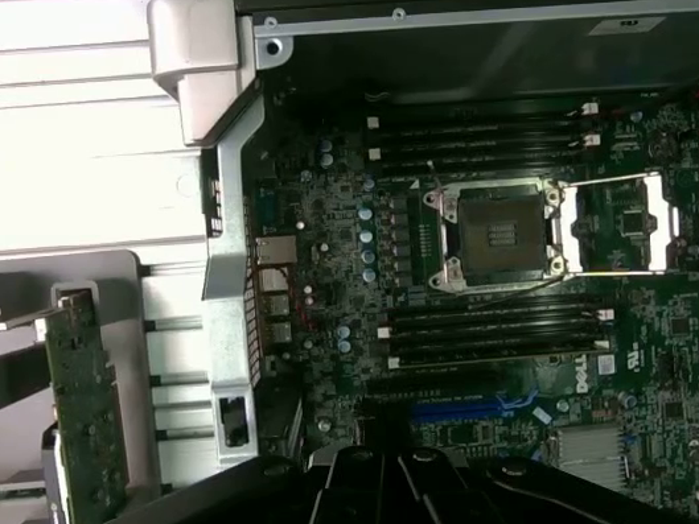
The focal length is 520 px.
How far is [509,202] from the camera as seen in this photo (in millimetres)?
356

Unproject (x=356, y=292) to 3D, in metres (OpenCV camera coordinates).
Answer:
(0.005, 0.021, 0.359)

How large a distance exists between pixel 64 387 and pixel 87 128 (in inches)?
7.38

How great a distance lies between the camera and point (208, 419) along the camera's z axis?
381 millimetres

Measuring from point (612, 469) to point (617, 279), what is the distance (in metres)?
0.134

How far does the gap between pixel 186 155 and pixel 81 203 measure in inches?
3.35

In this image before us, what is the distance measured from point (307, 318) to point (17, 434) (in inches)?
8.95

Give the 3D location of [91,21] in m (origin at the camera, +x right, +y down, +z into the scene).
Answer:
(-0.183, -0.171, 0.368)

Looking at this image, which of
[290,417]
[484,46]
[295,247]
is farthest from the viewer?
[295,247]

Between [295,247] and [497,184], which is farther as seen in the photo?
[497,184]

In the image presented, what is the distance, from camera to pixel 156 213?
37.6cm

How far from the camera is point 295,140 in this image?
355 mm

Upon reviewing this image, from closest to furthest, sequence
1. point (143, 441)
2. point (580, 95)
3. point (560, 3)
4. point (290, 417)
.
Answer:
point (560, 3)
point (290, 417)
point (580, 95)
point (143, 441)

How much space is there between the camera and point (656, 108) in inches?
14.14

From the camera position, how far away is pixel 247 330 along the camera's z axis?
21.0cm

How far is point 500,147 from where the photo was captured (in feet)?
1.164

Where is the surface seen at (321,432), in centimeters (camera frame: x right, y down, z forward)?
(-1.9, 11.9, 36.1)

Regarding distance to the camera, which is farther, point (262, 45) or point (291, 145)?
point (291, 145)

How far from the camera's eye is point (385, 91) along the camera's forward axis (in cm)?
33.2

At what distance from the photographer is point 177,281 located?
378mm

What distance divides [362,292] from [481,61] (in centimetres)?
16.4

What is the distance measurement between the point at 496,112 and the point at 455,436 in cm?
22.6

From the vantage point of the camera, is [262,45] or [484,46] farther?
[484,46]
